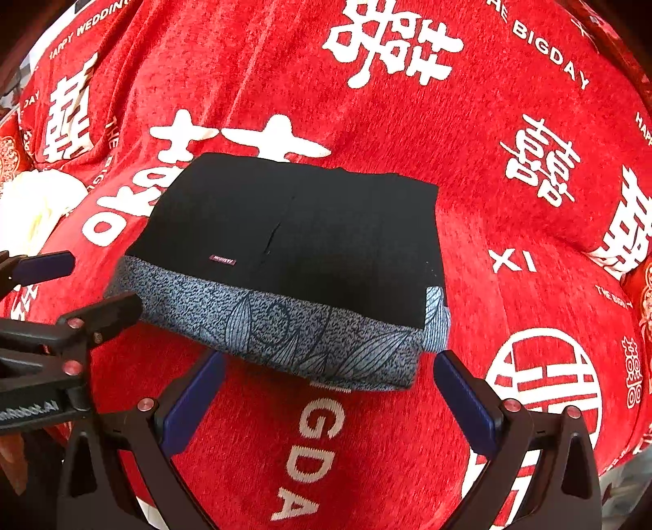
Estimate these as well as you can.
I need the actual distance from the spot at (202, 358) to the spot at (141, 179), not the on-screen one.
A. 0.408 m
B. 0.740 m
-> A
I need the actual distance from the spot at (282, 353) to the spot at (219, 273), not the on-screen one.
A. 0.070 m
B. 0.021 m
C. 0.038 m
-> A
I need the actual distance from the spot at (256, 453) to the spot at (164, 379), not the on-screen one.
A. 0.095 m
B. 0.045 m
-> A
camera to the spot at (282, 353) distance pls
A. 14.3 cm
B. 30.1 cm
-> A
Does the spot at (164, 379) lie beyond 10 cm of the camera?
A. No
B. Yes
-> B
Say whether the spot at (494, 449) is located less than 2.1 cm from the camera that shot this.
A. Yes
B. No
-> B
